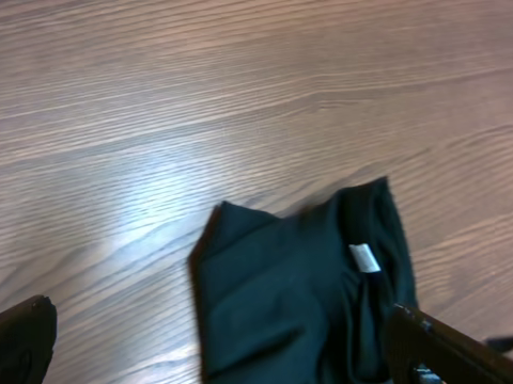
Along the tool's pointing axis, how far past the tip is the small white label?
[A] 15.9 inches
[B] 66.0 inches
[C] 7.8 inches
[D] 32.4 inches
C
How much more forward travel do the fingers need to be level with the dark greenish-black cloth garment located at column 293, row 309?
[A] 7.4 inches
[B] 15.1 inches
A
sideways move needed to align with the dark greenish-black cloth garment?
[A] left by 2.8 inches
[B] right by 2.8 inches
B
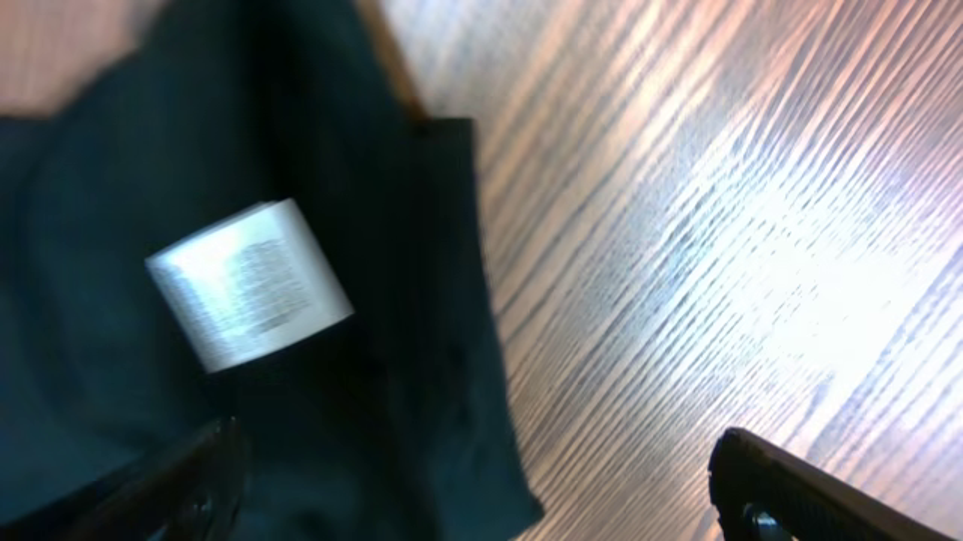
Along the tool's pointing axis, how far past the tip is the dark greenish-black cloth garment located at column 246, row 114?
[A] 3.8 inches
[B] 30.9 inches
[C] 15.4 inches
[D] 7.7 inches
A
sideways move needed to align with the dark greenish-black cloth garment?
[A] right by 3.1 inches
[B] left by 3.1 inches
B
